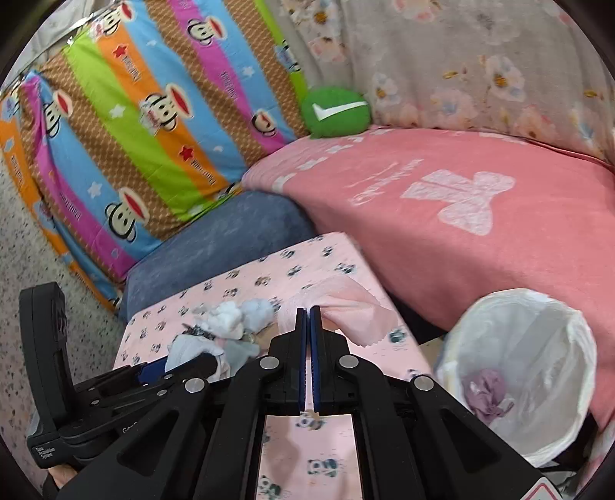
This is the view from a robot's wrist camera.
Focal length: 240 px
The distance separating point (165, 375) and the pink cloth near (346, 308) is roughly 127 mm.
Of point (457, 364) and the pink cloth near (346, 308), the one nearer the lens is the pink cloth near (346, 308).
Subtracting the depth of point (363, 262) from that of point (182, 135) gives 323 mm.
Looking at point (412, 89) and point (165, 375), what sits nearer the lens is point (165, 375).
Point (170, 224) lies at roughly 894 mm from the camera.
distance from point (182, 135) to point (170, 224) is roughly 376 mm
